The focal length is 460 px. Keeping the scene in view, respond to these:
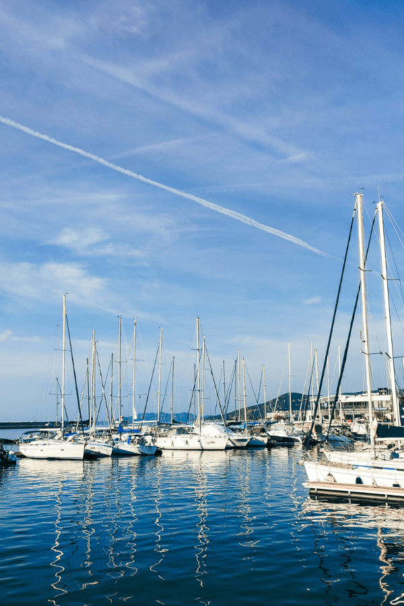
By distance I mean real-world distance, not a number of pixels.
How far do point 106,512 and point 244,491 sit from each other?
1004cm

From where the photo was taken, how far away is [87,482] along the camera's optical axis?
33.8 metres

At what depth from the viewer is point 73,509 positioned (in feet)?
79.2

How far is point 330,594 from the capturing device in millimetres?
12672

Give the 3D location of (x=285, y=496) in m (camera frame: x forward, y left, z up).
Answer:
(27.67, -5.03, -11.70)

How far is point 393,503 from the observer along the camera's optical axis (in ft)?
81.3

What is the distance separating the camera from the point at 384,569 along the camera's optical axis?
1455 cm

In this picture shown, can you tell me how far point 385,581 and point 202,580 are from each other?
17.8 ft

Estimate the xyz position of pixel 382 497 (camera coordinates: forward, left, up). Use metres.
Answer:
(25.48, -10.03, -10.85)

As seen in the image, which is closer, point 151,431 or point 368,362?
point 368,362

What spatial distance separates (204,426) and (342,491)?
3992 cm

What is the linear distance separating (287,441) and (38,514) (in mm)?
57158

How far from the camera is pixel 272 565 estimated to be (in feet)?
49.6

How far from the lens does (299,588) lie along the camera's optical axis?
1320 centimetres

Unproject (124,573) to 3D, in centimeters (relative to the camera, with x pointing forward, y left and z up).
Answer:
(1414, 240, -835)

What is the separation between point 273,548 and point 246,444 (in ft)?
164

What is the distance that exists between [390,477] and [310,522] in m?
7.27

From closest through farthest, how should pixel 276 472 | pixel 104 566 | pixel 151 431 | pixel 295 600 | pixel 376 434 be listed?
pixel 295 600
pixel 104 566
pixel 376 434
pixel 276 472
pixel 151 431

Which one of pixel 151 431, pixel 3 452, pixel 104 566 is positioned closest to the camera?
pixel 104 566

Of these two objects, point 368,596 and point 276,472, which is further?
point 276,472

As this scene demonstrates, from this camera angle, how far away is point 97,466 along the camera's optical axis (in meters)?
45.0

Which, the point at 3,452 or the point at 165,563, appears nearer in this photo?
the point at 165,563

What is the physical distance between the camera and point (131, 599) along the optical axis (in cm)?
1224
